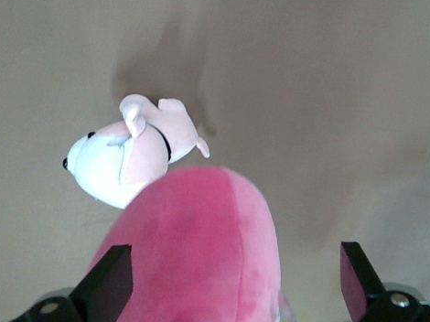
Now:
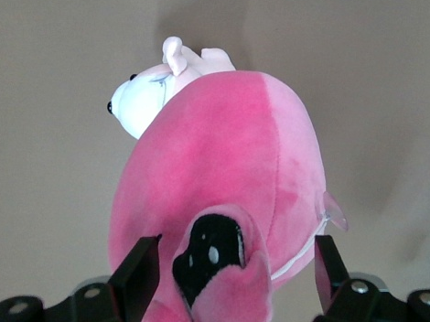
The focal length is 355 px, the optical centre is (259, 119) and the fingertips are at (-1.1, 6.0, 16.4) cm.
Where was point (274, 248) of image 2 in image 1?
out of view
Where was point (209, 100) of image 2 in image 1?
[179, 208]
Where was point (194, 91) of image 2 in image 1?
[164, 195]
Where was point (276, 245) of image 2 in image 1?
out of view
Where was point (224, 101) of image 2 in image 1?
[194, 212]
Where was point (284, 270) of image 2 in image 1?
out of view
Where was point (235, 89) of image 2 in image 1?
[205, 196]
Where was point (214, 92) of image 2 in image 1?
[184, 199]
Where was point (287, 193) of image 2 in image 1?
[247, 304]
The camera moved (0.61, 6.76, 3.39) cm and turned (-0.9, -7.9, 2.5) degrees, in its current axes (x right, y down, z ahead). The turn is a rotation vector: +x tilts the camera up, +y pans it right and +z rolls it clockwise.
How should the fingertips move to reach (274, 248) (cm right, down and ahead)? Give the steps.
Match in image 1: out of view, so can't triangulate
Depth by eye ≈ 14.9 cm
Right of the camera = (x - centre x) × depth / focal length = (274 - 259) × 14.9 / 355 = 0.6 cm
Down from the camera = (y - centre y) × depth / focal length = (248 - 119) × 14.9 / 355 = 5.4 cm
From the fingertips = (right, down, depth) - fingertips = (0.6, 5.4, 14.9) - (-1.1, 6.0, 16.4) = (1.7, -0.6, -1.5) cm
Would the fingertips close on that exact spot? yes
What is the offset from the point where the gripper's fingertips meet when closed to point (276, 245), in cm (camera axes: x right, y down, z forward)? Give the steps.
Match in image 1: out of view, so can't triangulate
Depth by eye ≈ 15.0 cm
Right of the camera = (x - centre x) × depth / focal length = (276 - 259) × 15.0 / 355 = 0.7 cm
Down from the camera = (y - centre y) × depth / focal length = (245 - 119) × 15.0 / 355 = 5.3 cm
From the fingertips = (right, down, depth) - fingertips = (0.7, 5.3, 15.0) - (-1.1, 6.0, 16.4) = (1.8, -0.7, -1.4) cm
Would the fingertips close on that exact spot? yes
